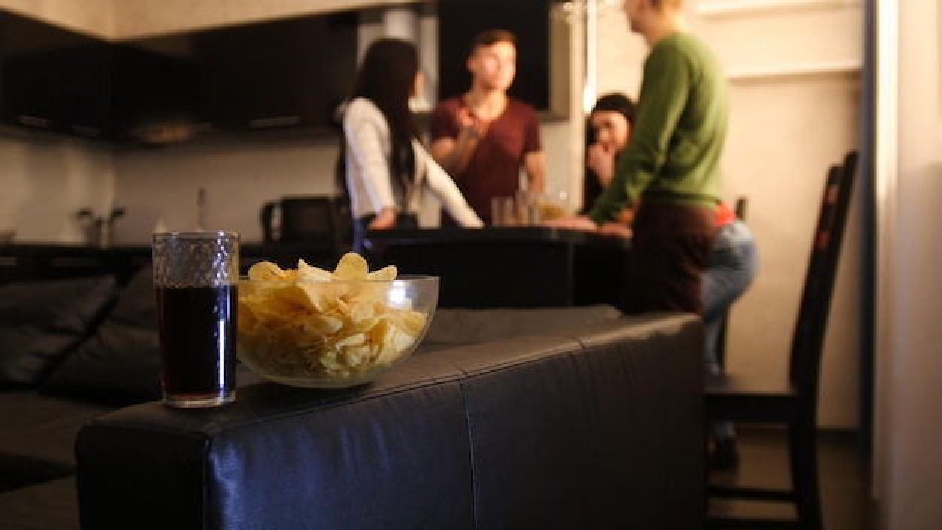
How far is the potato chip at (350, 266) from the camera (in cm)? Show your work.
Opposite edges: (332, 272), (368, 272)
True size ≈ 3.6 cm
Size in pixels = 368 - 332 = 36 px
Focal length ≈ 890 px
Depth = focal length × true size / size in pixels = 890 × 3.6 / 36 = 89.0 cm
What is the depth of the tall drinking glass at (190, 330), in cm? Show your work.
Opposite edges: (195, 231), (195, 407)
True size ≈ 14.8 cm
Size in pixels = 407 - 231 = 176 px
Depth = focal length × true size / size in pixels = 890 × 14.8 / 176 = 74.8 cm
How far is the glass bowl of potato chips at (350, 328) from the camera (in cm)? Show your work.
Opposite edges: (237, 313), (435, 313)
True size ≈ 18.3 cm
Size in pixels = 435 - 237 = 198 px
Depth = focal length × true size / size in pixels = 890 × 18.3 / 198 = 82.3 cm
